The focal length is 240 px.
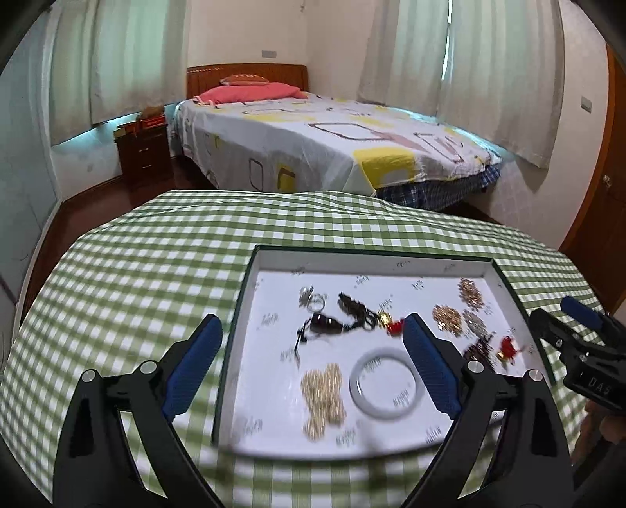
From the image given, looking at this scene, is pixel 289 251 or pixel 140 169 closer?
pixel 289 251

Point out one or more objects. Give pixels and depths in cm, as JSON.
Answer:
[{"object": "table", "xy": [156, 250], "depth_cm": 29.6}, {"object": "dark wooden nightstand", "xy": [142, 156], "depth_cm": 144.1}, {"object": "pink pillow", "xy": [250, 92], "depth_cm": 159.5}, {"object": "white tray", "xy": [499, 279], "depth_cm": 26.1}, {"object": "bed", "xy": [321, 149], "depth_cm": 51.0}]

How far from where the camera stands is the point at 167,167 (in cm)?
164.2

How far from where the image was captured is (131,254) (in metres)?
0.286

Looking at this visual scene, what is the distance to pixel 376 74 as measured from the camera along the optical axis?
1.566 m

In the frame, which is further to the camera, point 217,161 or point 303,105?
point 303,105

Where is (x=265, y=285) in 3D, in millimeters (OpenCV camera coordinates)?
(-54, 37, 264)

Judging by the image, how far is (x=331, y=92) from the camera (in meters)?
2.121

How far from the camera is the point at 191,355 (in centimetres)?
7.6

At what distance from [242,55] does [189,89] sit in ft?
2.202

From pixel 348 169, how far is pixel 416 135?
0.608 meters

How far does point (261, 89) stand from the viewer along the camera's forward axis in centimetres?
165.7

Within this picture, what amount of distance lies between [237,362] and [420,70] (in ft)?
6.509

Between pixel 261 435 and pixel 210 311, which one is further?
pixel 210 311

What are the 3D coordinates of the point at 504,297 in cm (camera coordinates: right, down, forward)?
(25.9, 6.1, 24.5)

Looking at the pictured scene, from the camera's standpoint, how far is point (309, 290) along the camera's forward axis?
264mm

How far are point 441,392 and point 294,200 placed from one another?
0.388 m

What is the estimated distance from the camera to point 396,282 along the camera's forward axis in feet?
0.920
